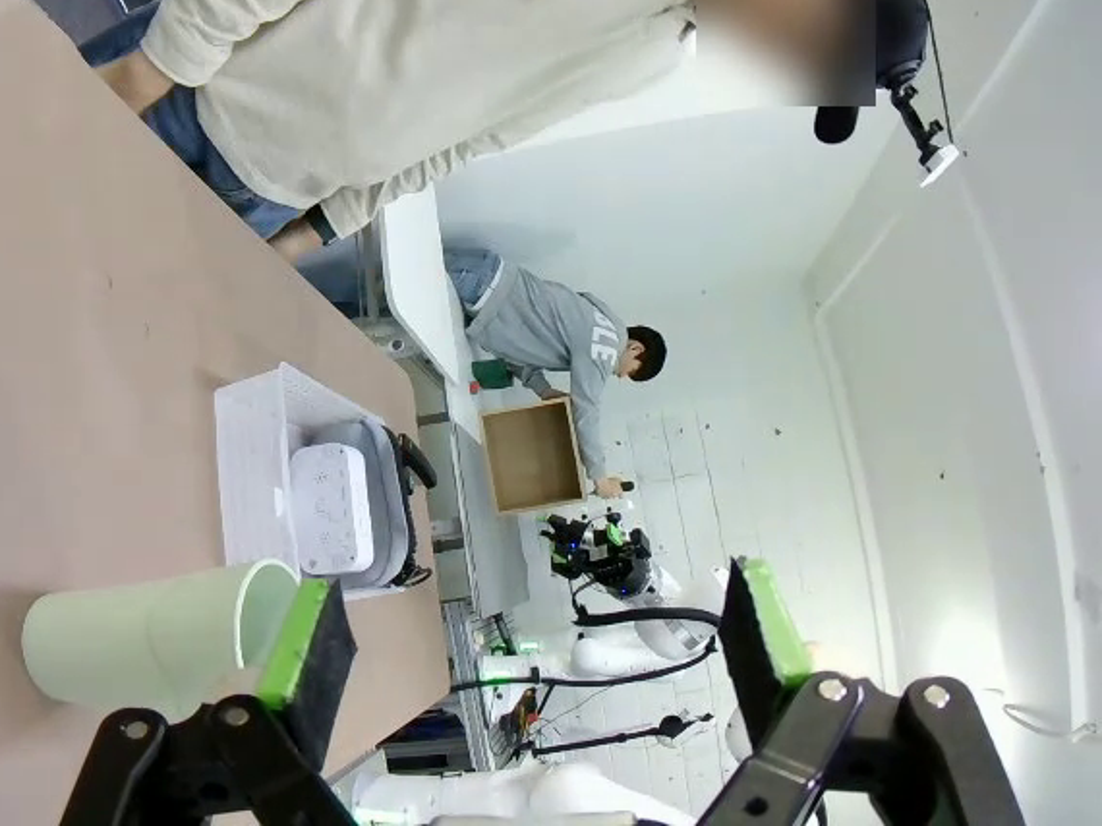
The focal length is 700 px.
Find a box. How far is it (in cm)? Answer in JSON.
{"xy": [528, 440], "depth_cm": 238.5}
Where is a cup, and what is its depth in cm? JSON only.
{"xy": [155, 643], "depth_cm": 29.3}
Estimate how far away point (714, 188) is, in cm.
280.6
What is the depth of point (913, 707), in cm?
8.1
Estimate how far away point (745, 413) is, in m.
3.455
